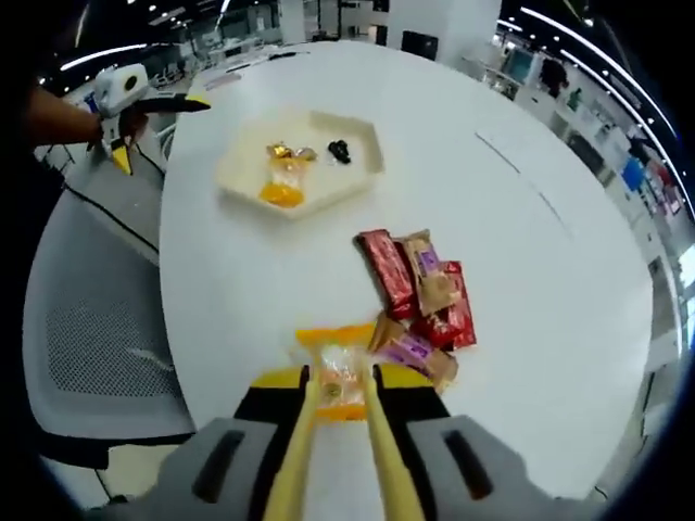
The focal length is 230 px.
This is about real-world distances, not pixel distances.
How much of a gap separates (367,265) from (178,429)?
0.244 metres

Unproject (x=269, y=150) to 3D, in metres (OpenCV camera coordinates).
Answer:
(-0.105, -0.167, 0.286)

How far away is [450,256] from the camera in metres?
0.218

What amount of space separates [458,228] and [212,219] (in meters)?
0.290

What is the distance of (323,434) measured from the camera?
0.474 ft

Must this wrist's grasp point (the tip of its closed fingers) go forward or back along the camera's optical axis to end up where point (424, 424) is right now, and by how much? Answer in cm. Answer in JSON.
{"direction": "back", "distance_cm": 7.0}

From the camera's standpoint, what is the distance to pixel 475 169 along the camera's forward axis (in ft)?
0.951

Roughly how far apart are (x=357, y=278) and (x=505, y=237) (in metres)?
0.196

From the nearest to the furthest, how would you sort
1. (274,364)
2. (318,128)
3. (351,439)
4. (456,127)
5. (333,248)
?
(351,439)
(274,364)
(333,248)
(318,128)
(456,127)

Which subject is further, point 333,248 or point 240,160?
point 240,160

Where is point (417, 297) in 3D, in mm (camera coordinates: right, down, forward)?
(61, 26, 181)

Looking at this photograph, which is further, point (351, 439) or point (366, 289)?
point (366, 289)

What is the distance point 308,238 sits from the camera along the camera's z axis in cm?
22.7

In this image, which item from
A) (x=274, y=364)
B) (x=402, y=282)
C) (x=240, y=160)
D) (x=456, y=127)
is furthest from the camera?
(x=456, y=127)

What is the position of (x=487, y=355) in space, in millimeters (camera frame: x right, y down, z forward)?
(133, 82, 170)

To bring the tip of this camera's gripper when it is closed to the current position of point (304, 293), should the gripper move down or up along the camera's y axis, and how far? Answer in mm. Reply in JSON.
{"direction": "up", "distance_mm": 32}

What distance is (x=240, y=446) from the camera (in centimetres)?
4.7

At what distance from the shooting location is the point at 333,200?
0.241 meters

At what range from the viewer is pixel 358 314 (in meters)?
0.192

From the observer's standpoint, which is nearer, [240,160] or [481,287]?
[481,287]

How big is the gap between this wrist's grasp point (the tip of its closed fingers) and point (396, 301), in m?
0.072

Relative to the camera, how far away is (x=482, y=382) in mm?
159

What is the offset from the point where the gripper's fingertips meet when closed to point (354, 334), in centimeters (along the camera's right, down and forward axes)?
(-0.4, -1.2, 1.5)

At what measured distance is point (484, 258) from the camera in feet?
0.712

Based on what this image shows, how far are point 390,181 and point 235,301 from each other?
0.728 ft

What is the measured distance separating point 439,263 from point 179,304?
257mm

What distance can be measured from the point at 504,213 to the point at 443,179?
0.322 feet
